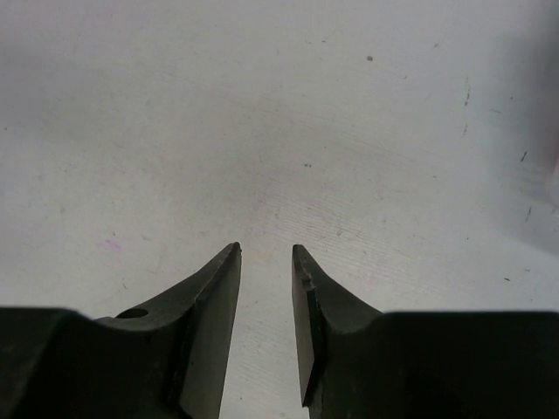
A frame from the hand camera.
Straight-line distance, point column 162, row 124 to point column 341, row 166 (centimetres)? Straight line: 20.2 cm.
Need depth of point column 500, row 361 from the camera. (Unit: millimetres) The depth is 32 mm.
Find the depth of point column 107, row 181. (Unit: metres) 0.373 m or so.
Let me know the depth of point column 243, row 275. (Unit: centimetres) 34.5 cm, roughly.
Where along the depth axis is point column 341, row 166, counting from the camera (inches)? 14.1 in, roughly.
